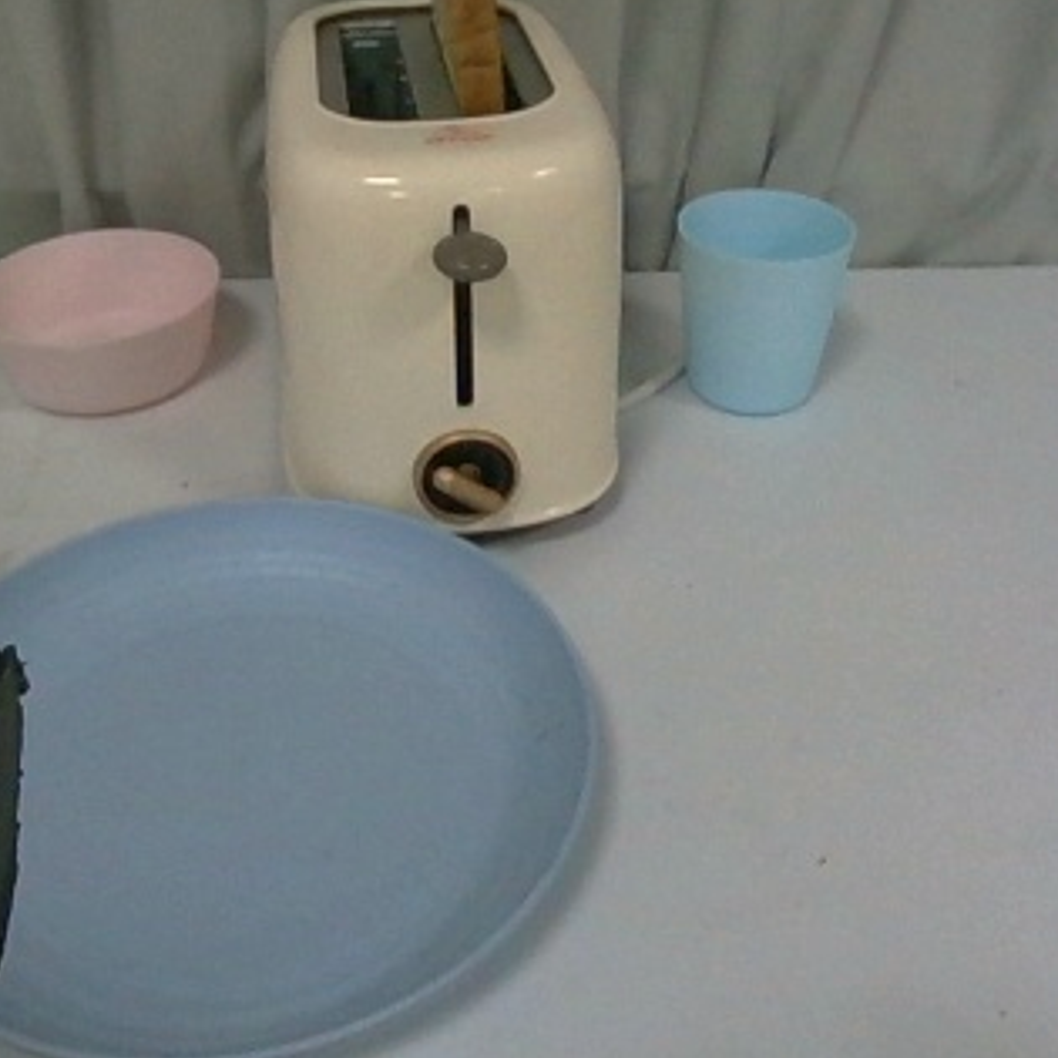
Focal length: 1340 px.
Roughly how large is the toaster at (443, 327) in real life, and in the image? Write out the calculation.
True size: about 18.1 cm
Edge pixels: (443, 68), (443, 525)
Size in pixels = 525 - 68 = 457 px
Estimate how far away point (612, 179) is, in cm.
47.4
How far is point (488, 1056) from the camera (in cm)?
34.4
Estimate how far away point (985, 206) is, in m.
0.694
